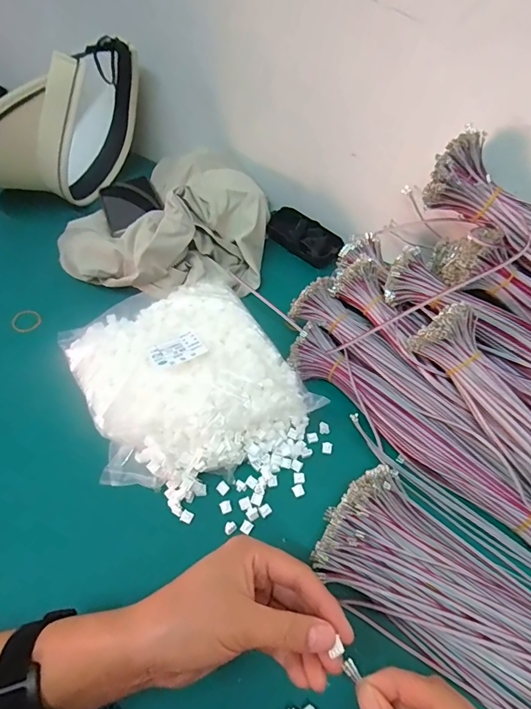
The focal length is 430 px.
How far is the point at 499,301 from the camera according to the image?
0.40 metres

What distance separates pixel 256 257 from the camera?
0.54 metres

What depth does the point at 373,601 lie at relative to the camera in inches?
13.07

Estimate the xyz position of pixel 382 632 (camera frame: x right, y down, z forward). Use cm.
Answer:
(8.9, 21.1, 32.6)

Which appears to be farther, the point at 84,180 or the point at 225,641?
the point at 84,180

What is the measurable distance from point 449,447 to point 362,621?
0.16 m

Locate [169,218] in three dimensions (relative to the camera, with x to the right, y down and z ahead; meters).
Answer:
(-0.105, -0.150, 0.472)

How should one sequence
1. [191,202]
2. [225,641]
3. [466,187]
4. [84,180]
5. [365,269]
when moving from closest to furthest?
[225,641] → [466,187] → [365,269] → [191,202] → [84,180]

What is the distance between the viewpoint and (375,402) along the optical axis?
0.41 metres

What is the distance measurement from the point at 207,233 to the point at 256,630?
1.332 feet

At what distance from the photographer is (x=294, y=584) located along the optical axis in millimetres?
273

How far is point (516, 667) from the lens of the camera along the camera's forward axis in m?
0.30

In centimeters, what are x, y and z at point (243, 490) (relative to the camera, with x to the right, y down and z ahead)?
(-2.0, 12.2, 38.5)

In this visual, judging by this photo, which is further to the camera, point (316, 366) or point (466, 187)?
point (316, 366)

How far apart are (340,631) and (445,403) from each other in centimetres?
21.8

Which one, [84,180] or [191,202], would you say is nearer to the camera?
[191,202]

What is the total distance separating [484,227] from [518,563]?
11.34 inches

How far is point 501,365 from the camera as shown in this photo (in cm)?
38.8

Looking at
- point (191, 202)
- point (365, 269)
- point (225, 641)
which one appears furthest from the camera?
point (191, 202)

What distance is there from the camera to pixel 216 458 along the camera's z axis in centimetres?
37.8

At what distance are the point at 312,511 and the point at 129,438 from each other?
0.17 meters

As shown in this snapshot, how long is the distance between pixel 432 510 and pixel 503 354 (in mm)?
153

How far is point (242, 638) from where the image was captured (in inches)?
9.71
